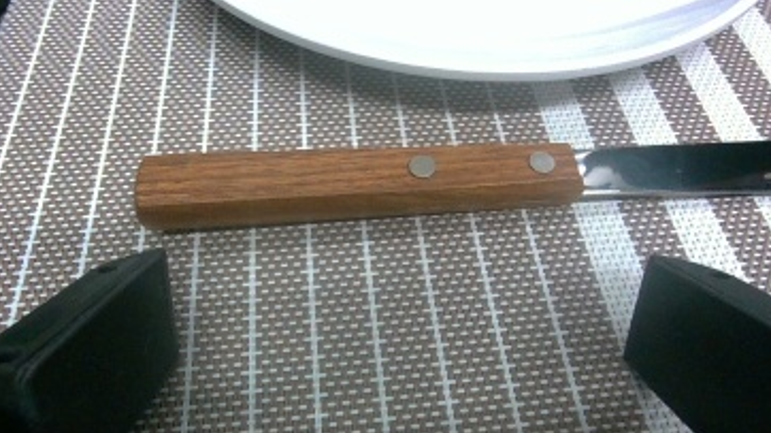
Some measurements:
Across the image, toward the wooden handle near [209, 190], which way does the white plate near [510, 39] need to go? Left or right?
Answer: Left
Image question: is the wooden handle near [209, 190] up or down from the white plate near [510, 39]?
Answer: Down
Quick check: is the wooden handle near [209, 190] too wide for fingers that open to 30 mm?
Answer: No
